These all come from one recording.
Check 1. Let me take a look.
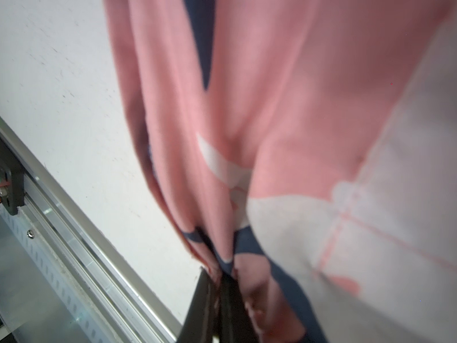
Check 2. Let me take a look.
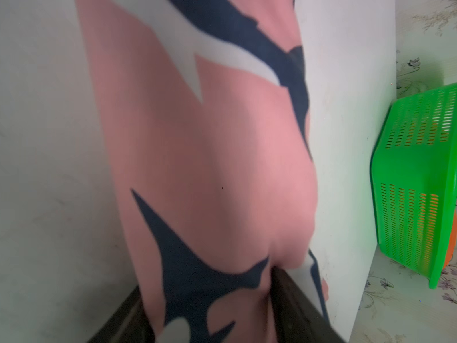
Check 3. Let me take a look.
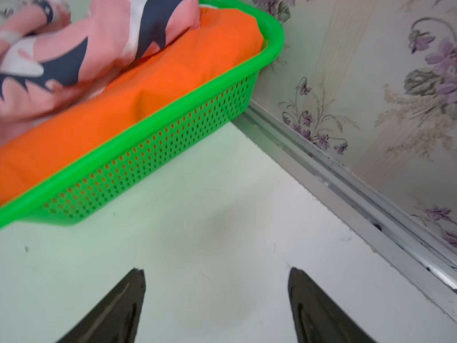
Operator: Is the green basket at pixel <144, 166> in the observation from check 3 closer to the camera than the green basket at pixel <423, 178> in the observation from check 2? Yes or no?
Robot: Yes
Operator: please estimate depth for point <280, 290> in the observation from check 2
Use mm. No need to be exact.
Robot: 75 millimetres
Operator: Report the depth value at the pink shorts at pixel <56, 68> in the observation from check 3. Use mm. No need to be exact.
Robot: 163 millimetres
